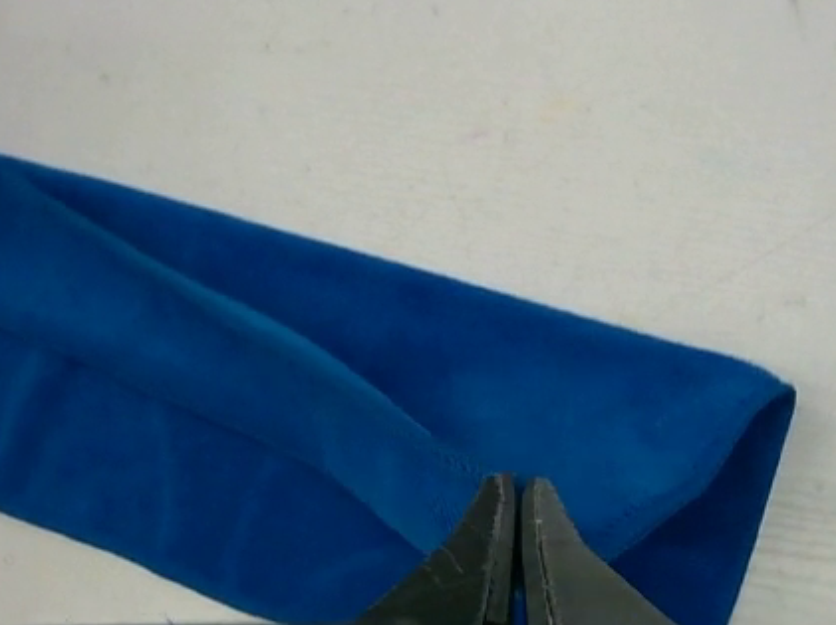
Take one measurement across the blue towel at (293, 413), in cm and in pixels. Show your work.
Actual size ≈ 14.0 cm
Endpoints: (238, 607), (340, 248)
Size in pixels = √((340 − 238)² + (607 − 248)²) = 373 px
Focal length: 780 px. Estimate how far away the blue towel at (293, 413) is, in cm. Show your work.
Depth = focal length × actual size ÷ size in pixels = 780 × 14.0 ÷ 373 = 29.3 cm
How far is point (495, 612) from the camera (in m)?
0.086
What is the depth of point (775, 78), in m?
0.301
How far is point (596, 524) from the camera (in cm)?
25.1
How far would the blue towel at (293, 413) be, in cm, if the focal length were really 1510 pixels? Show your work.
Depth = focal length × actual size ÷ size in pixels = 1510 × 14.0 ÷ 373 = 56.7 cm
